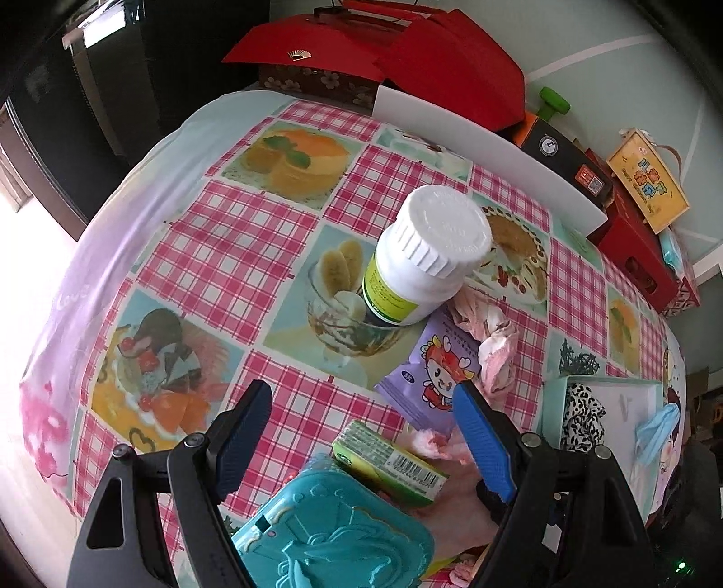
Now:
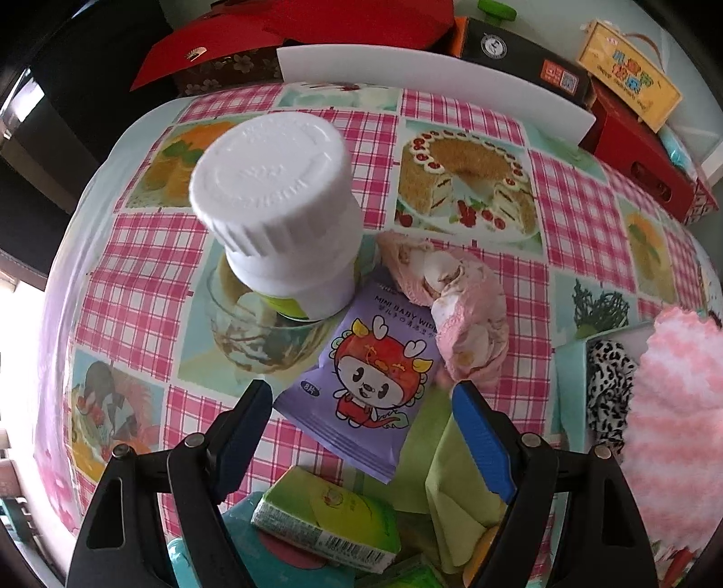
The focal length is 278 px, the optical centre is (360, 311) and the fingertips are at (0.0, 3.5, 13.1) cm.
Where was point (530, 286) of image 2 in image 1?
[534, 336]
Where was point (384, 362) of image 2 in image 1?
[450, 367]
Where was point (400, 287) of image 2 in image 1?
[466, 321]
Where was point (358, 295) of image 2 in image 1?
[431, 317]
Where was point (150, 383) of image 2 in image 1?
[229, 343]
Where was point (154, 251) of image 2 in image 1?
[253, 228]
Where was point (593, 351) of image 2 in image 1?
[570, 389]
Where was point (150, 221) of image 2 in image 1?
[250, 199]
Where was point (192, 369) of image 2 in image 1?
[279, 340]
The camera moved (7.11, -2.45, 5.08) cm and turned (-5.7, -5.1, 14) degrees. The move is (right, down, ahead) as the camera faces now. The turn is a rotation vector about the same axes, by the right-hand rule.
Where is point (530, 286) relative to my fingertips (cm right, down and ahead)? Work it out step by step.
In image 1: (534, 336)
Lens distortion: too large to triangulate
Depth ≈ 16.4 cm
Right of the camera ≈ 11.7 cm
Down from the camera ≈ -1.7 cm
Offset = (right, down, depth) - fingertips = (11.7, -1.7, 16.4) - (0.0, 3.5, 13.1) = (11.7, -5.2, 3.3) cm
Would closing now pinch that exact spot? no
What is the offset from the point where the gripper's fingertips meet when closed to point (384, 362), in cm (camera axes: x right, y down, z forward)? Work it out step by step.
In image 1: (450, 367)
Lens distortion: too large to triangulate
Depth ≈ 12.7 cm
Right of the camera = (x - centre x) · depth / focal length = (384 - 360) · 12.7 / 278 = 1.1 cm
Down from the camera = (y - centre y) · depth / focal length = (362 - 311) · 12.7 / 278 = 2.3 cm
Offset = (right, down, depth) - fingertips = (1.1, 2.3, 12.7) - (0.0, 3.5, 13.1) = (1.1, -1.2, -0.4) cm
Would closing now pinch that exact spot? maybe
